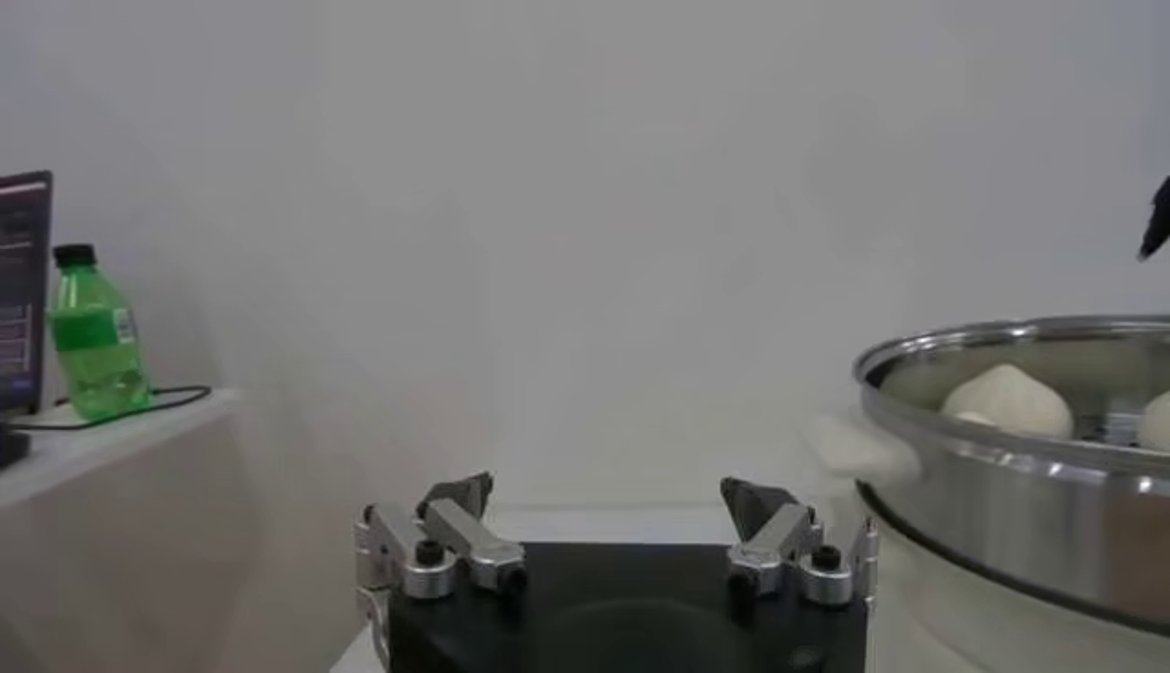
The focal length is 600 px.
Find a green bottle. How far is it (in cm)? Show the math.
Location: (90, 339)
Edges: (71, 244), (115, 414)
Span in the image = sqrt((115 - 71)^2 + (414 - 244)^2) = 176 px
Real span ≈ 16.7 cm
Depth = focal length * real span / span in the image = 600 * 16.7 / 176 = 56.9 cm
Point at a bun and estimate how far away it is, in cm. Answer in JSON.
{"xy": [1006, 399], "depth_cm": 39.7}
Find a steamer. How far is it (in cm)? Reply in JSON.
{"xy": [1024, 494], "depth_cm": 25.3}
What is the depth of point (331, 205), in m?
0.705
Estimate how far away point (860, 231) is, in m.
0.605
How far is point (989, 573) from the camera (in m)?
0.273
